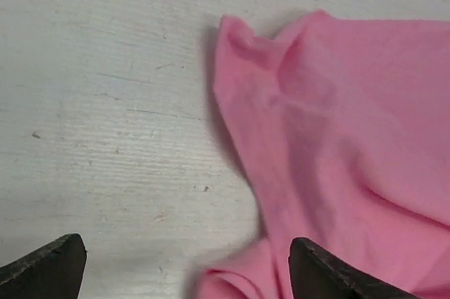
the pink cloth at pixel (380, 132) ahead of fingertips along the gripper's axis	121 millimetres
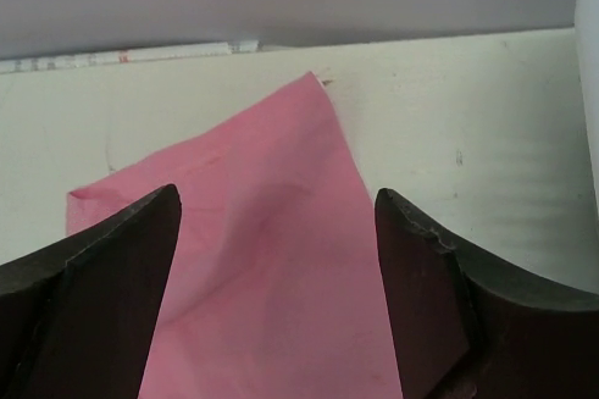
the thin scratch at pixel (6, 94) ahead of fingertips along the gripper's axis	135 millimetres
